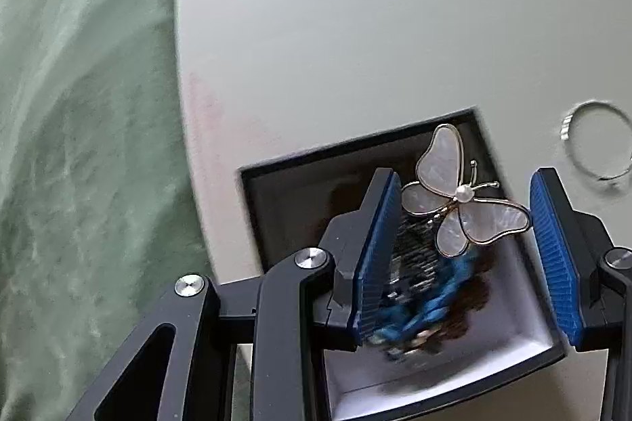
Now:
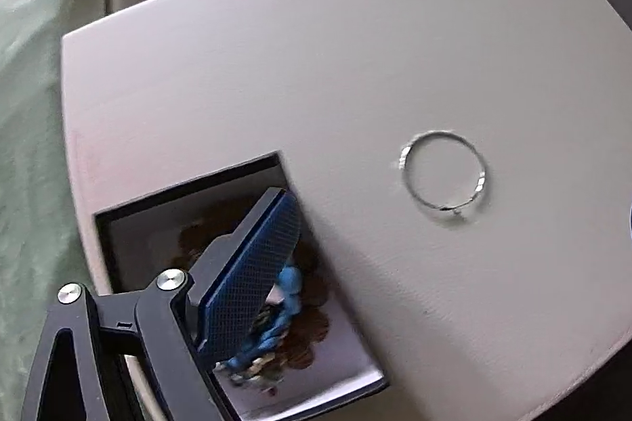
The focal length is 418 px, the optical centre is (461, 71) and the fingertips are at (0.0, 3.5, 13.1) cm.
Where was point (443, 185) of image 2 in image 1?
[600, 156]
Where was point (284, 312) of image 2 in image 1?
[453, 279]
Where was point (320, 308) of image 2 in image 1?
[482, 276]
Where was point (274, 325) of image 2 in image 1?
[442, 294]
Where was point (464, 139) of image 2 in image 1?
[620, 111]
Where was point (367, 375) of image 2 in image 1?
[530, 344]
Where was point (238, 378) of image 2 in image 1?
[396, 351]
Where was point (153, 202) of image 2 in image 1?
[307, 159]
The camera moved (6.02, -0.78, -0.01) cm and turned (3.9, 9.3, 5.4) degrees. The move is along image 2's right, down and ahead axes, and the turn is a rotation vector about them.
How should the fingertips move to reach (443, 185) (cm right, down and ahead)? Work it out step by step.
In image 1: (600, 156)
Lens distortion: too large to triangulate
Estimated depth: about 24.2 cm
Right of the camera: about -1.1 cm
Down from the camera: about 6.8 cm
Offset = (right, down, depth) - fingertips = (-1.1, 6.8, 24.2) - (0.0, 3.5, 13.1) = (-1.1, 3.3, 11.1) cm
Between the fingers? no
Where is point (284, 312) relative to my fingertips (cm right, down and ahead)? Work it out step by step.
In image 1: (453, 279)
Lens distortion: too large to triangulate
Estimated depth: about 15.3 cm
Right of the camera: about -8.0 cm
Down from the camera: about 10.9 cm
Offset = (right, down, depth) - fingertips = (-8.0, 10.9, 15.3) - (0.0, 3.5, 13.1) = (-8.0, 7.4, 2.2) cm
Between the fingers? no
